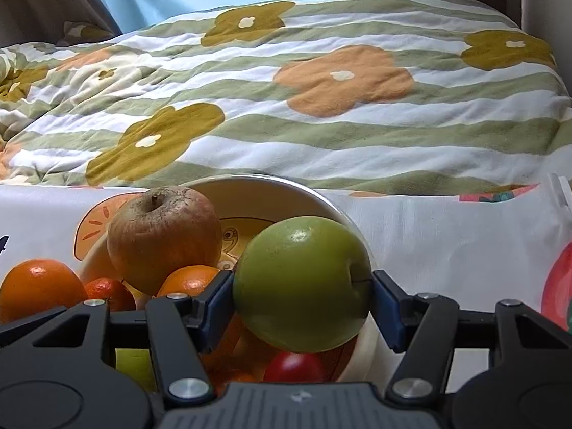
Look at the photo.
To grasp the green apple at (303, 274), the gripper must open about 46 mm.
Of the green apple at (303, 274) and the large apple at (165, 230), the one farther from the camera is the large apple.
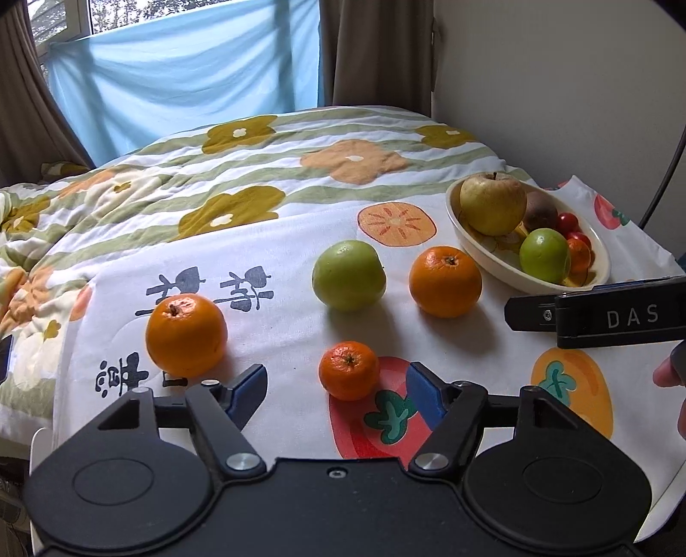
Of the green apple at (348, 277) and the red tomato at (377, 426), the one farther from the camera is the green apple.
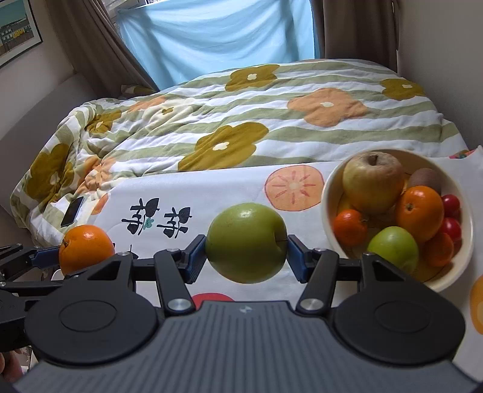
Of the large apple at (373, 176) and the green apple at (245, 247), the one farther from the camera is the large apple.
